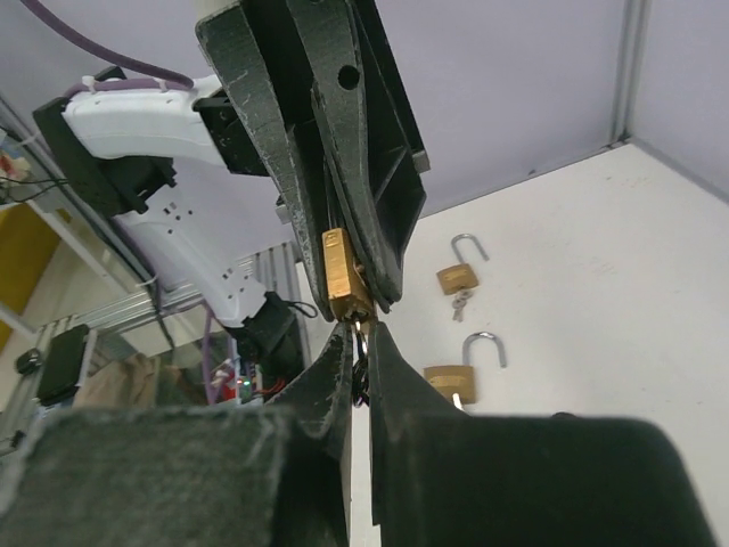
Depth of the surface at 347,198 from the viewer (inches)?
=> About 6.0 inches.
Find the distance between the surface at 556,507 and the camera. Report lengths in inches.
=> Its depth is about 1.2 inches.
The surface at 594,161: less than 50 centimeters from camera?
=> No
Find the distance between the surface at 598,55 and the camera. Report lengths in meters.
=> 0.809 meters from the camera.
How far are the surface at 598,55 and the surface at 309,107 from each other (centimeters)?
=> Estimated: 84.3 centimeters.
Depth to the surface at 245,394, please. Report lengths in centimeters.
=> Maybe 69.3 centimeters.
